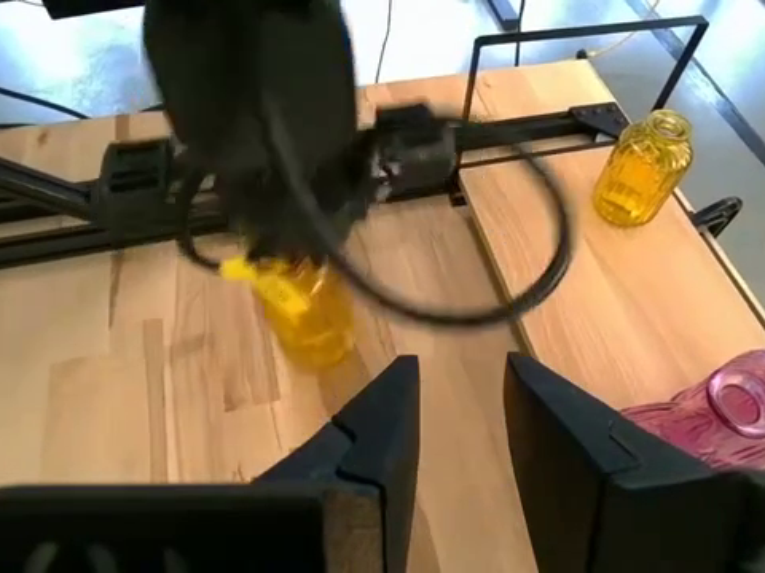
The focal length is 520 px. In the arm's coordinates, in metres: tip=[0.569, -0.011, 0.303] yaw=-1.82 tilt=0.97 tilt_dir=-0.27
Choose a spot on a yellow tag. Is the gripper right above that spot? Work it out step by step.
Yellow tag: pixel (279, 292)
Where the gripper would land: (413, 561)
Offset right in the image ≈ -0.094 m
Offset up in the image ≈ 0.142 m
Image right, in the arm's axes = (cos(yaw), sin(yaw)) = (cos(-1.82), sin(-1.82)) = (-0.247, -0.969)
Image up, in the arm's axes = (-sin(yaw), cos(yaw)) = (0.969, -0.247)
Move = offset right × image right + offset up × image up = -0.094 × (-0.247, -0.969) + 0.142 × (0.969, -0.247) = (0.161, 0.056) m
Target = tip + move = (0.569, -0.011) + (0.161, 0.056) = (0.730, 0.045) m
Distance to move = √(0.161² + 0.056²) = 0.170 m
Lined up (within 0.02 m)? 0.170 ≥ 0.02, so no
